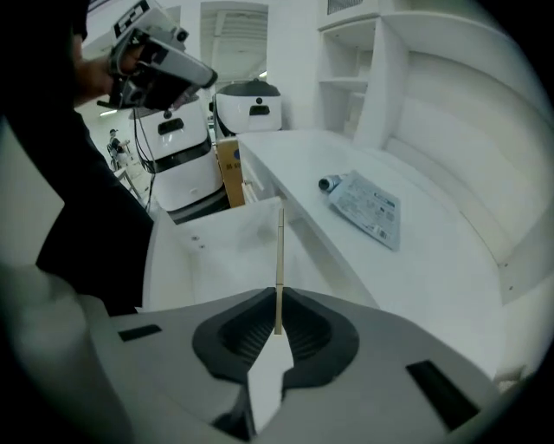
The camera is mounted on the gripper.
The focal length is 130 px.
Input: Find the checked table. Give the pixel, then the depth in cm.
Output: I'd need a view that shows the checked table, and this one doesn't.
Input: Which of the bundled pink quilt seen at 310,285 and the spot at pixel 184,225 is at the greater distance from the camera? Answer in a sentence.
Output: No bundled pink quilt in view, so I can't say.
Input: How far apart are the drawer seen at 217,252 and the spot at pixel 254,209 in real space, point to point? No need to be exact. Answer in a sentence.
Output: The Euclidean distance from the drawer seen at 217,252 to the spot at pixel 254,209 measures 12 cm.
